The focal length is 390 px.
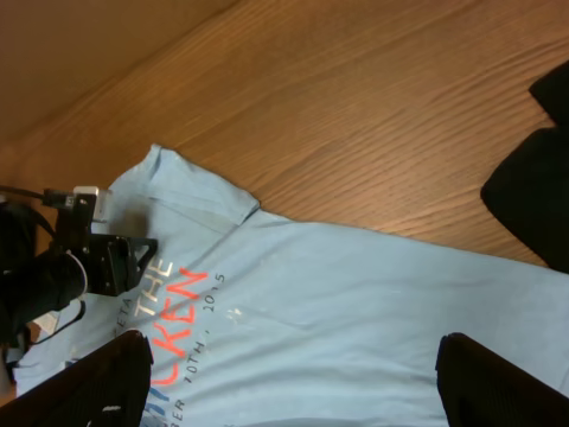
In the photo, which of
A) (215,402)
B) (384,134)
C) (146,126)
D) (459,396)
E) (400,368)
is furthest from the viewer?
(146,126)

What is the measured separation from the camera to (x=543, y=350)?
1.288 ft

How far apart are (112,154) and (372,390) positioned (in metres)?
0.50

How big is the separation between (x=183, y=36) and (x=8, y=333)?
0.45 m

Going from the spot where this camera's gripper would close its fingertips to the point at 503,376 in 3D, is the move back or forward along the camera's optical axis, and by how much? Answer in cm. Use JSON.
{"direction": "back", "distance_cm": 2.7}

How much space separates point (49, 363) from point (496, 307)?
0.64m

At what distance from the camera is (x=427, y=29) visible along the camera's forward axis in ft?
1.52

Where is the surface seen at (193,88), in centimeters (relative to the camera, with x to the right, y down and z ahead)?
(-13.3, -18.4, 56.6)

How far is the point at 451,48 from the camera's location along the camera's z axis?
0.45 metres

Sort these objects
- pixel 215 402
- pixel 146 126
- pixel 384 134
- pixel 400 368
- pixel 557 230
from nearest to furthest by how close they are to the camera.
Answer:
pixel 557 230
pixel 400 368
pixel 384 134
pixel 215 402
pixel 146 126

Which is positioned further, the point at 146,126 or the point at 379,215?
the point at 146,126

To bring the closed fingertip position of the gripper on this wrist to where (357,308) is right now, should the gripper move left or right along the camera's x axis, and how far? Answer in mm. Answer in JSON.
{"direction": "right", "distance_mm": 86}

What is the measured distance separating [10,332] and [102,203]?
16.7 cm

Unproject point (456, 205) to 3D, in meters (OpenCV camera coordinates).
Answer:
(0.198, -0.009, 0.434)

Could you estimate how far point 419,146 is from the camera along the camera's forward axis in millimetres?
455

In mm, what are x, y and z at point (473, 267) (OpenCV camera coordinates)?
(211, 60, 422)

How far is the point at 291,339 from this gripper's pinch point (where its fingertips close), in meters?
0.41

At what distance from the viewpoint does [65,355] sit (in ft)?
1.95

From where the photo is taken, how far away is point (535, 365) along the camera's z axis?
15.50 inches

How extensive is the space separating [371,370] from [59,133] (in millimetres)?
604

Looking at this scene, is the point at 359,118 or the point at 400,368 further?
the point at 359,118

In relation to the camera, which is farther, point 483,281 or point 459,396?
point 483,281

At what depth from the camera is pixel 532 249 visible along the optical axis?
40.4cm

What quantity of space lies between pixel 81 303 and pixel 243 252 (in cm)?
26.9

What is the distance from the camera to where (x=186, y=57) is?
1.889ft

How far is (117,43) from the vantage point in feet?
1.80

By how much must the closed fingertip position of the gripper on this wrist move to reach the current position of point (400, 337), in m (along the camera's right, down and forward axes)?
(0.131, 0.108, 0.345)
